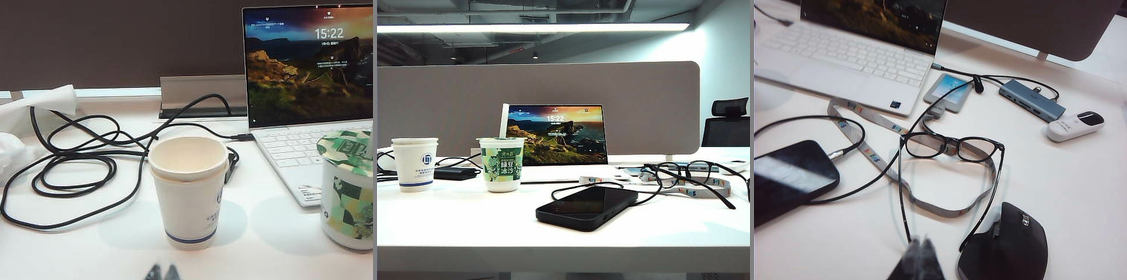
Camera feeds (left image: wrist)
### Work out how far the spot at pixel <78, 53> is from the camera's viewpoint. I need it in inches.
27.6

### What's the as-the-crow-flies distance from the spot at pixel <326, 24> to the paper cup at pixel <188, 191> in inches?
16.9

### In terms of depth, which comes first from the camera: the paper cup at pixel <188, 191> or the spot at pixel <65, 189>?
paper cup at pixel <188, 191>

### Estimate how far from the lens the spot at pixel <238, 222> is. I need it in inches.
14.2

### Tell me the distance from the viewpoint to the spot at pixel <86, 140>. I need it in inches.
21.9

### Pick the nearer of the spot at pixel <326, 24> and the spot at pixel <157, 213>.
spot at pixel <157, 213>

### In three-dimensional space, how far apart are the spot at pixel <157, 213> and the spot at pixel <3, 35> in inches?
21.2

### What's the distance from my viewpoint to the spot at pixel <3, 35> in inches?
27.0

